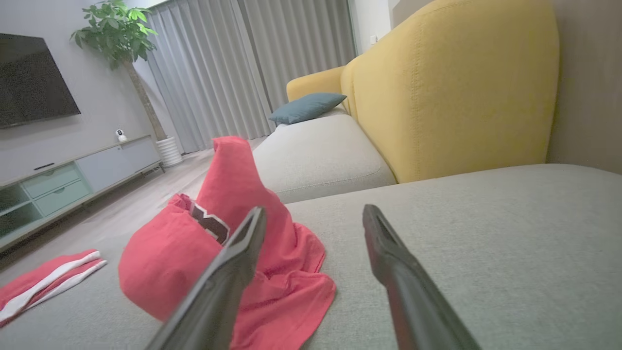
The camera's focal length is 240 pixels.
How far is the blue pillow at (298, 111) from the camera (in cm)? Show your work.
Actual span ≈ 52.9 cm
Opposite edges: (274, 121), (341, 94)
Apparent span = √((341 − 274)² + (121 − 94)²) = 72 px
Depth = focal length × actual span ÷ apparent span = 240 × 52.9 ÷ 72 = 176.3 cm
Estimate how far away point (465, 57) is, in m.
0.433
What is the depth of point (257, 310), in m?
0.209
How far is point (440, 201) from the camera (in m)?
0.338
